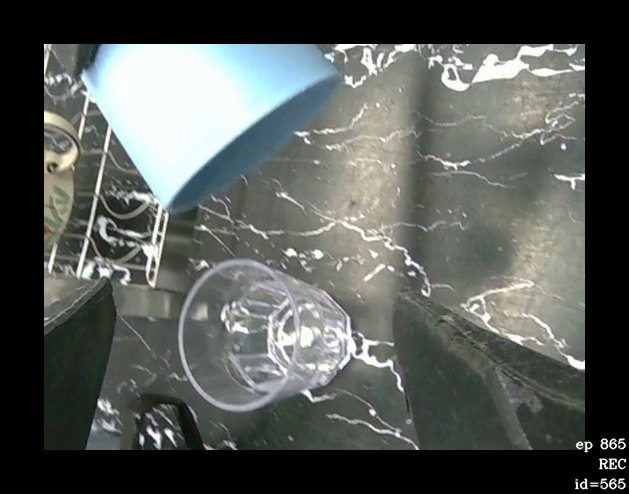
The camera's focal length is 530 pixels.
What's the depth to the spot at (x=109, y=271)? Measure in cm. 47.8
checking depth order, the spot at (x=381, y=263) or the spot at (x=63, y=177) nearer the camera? spot at (x=381, y=263)
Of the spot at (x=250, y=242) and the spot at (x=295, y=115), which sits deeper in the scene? spot at (x=250, y=242)
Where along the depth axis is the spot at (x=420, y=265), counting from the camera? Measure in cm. 34.4
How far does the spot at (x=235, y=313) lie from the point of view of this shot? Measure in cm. 35.1
